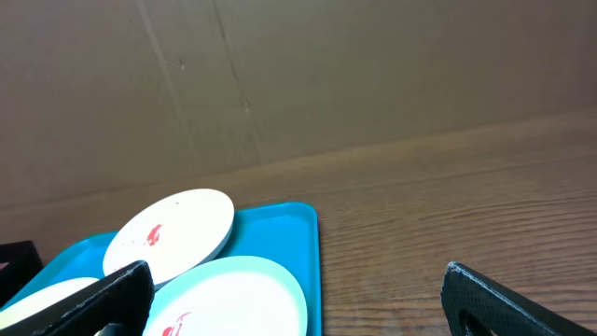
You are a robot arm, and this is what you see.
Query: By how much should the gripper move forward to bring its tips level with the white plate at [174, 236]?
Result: 29.3 cm
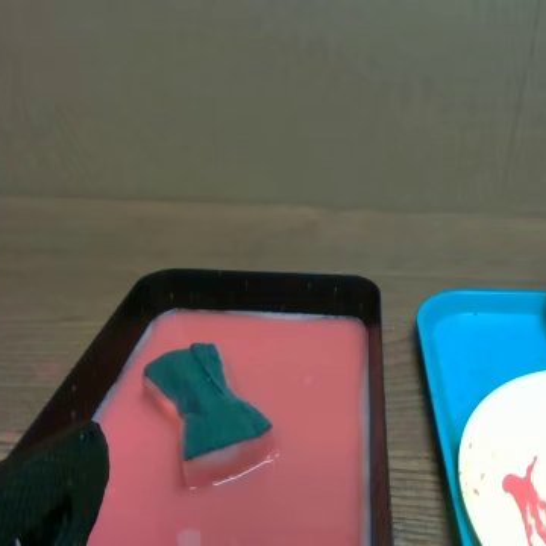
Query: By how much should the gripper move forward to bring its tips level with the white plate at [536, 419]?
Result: 16.1 cm
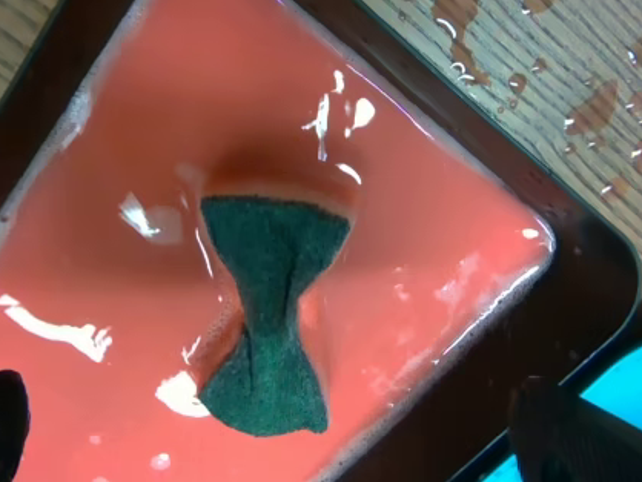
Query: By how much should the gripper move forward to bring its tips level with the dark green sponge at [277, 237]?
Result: 6.8 cm
